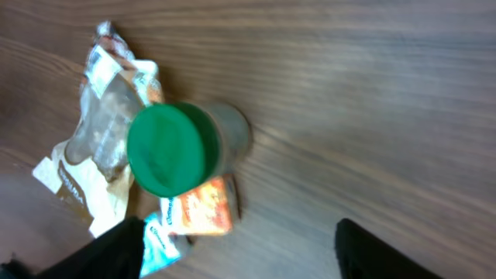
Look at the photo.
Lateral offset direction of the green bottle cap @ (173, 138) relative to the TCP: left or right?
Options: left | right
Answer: left
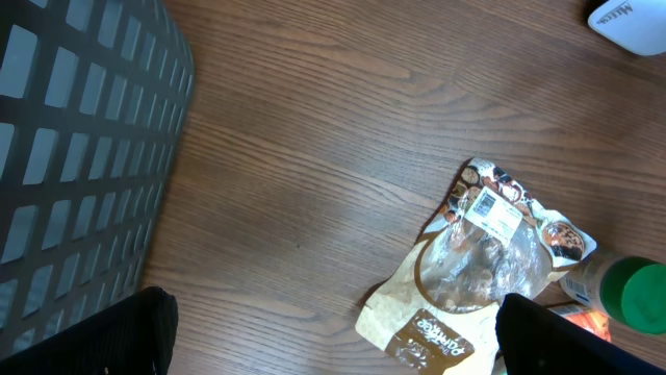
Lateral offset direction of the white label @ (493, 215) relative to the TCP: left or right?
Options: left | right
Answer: right
